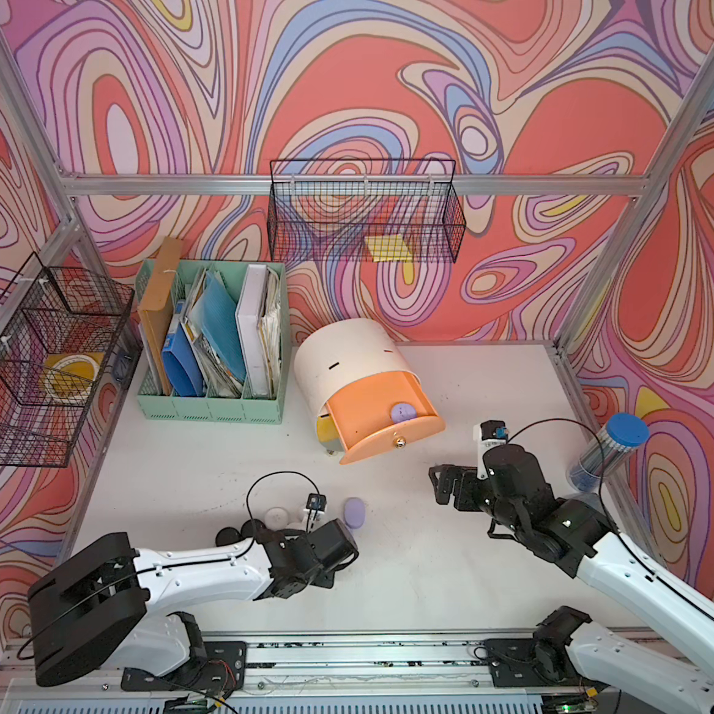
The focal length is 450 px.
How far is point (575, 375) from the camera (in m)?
1.22
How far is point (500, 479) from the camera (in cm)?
60.4
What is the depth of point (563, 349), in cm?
126.0
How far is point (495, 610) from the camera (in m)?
0.82
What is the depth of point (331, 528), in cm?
65.8
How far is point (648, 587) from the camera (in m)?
0.49
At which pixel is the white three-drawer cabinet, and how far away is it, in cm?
(330, 358), 92.1 cm
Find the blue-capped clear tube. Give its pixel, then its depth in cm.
(623, 434), 80.5 cm
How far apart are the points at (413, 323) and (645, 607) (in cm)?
84.9
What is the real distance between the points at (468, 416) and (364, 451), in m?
0.42
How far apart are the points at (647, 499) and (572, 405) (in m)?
0.27
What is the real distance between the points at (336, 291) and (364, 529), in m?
0.58
